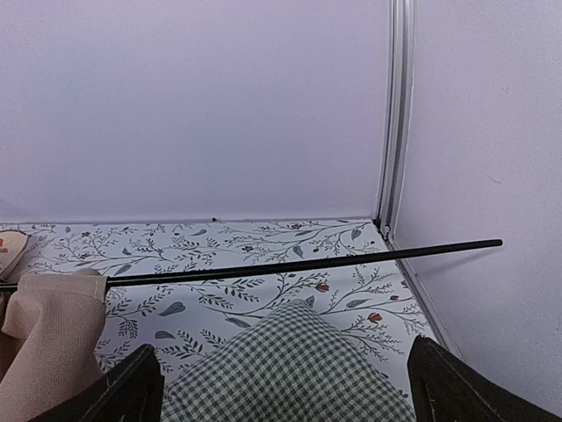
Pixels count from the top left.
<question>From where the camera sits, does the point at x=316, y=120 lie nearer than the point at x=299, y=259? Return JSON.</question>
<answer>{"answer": false}</answer>
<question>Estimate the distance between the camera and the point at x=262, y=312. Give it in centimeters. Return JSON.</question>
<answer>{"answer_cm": 30.7}</answer>
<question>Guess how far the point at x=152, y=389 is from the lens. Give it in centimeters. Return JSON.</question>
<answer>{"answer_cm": 8.4}</answer>
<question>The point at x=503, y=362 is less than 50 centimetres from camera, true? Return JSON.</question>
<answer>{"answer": true}</answer>
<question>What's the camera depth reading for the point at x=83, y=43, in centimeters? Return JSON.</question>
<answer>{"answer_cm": 37.8}</answer>
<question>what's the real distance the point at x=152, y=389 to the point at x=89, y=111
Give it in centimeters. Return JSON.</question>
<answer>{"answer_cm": 50.8}</answer>
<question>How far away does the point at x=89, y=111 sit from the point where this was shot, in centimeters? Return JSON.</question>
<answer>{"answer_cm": 42.8}</answer>
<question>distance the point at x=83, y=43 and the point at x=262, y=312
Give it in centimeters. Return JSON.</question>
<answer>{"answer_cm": 51.0}</answer>
